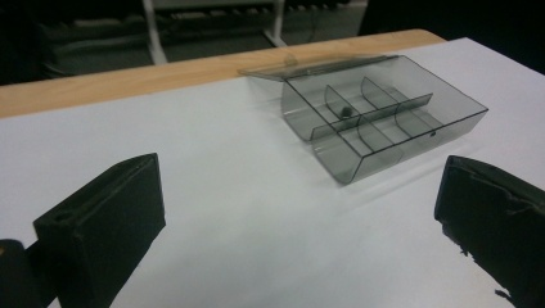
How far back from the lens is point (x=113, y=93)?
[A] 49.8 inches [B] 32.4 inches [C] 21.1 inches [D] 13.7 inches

[D] 13.7 inches

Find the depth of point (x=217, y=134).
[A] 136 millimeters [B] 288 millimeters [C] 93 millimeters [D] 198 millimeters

[B] 288 millimeters

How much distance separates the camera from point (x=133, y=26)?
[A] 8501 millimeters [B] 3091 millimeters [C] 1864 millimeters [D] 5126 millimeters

[C] 1864 millimeters

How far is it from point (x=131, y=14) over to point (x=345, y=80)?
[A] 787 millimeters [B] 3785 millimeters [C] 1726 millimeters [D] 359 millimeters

[C] 1726 millimeters

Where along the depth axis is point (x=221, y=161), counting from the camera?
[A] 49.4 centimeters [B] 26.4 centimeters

[B] 26.4 centimeters

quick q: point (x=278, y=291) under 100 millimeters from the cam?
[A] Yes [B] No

[B] No

